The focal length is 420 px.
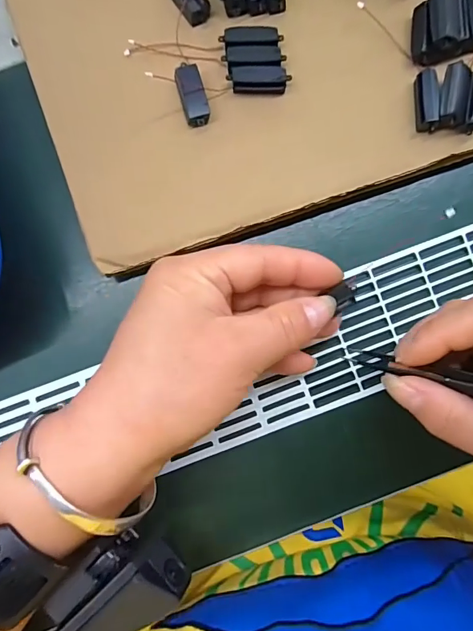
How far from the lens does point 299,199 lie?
21.9 cm

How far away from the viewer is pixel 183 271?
16.7cm

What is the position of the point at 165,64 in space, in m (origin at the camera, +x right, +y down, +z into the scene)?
(-0.037, -0.131, 0.221)

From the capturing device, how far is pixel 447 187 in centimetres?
23.6

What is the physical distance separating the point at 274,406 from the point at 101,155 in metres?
0.161

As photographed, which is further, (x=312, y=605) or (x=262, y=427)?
(x=262, y=427)

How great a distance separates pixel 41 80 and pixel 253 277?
159mm

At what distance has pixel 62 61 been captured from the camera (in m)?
0.223

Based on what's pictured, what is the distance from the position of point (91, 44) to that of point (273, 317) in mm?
177

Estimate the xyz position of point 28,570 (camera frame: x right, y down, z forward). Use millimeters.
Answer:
(-75, 92, 153)

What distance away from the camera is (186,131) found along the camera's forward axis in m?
0.220

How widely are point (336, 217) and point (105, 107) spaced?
5.33 inches

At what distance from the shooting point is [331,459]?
23.7 centimetres

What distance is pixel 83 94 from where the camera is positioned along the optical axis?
0.222 metres

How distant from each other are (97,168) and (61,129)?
29 millimetres

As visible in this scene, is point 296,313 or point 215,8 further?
point 215,8

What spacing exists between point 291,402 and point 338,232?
98 millimetres

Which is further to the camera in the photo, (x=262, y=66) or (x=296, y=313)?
(x=262, y=66)

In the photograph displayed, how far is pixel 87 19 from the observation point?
0.224m

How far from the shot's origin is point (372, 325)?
0.767ft

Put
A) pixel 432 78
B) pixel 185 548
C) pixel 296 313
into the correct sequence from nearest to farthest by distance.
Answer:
pixel 296 313 → pixel 432 78 → pixel 185 548

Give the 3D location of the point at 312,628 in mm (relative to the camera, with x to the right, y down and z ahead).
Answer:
(33, 136, 183)

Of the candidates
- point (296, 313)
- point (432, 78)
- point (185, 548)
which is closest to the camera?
point (296, 313)
